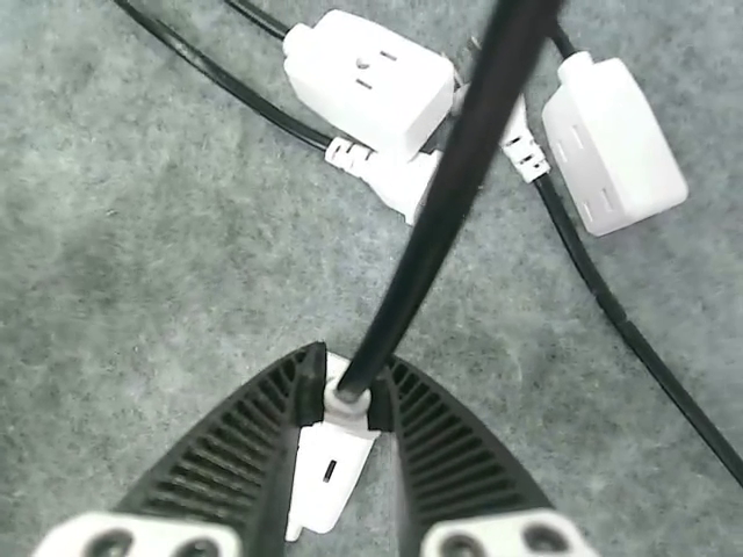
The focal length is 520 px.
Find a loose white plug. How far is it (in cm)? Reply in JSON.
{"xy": [389, 174], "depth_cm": 17.3}
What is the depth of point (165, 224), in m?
0.181
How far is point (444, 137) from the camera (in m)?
0.185
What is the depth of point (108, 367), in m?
0.176
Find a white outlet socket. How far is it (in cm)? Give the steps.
Position in the image: (366, 76)
Endpoints: (283, 42), (442, 119)
Span in the image = √((442 - 283)² + (119 - 42)²) = 177 px
True span ≈ 5.9 cm
Depth = focal length · true span / span in the image = 520 · 5.9 / 177 = 17.3 cm
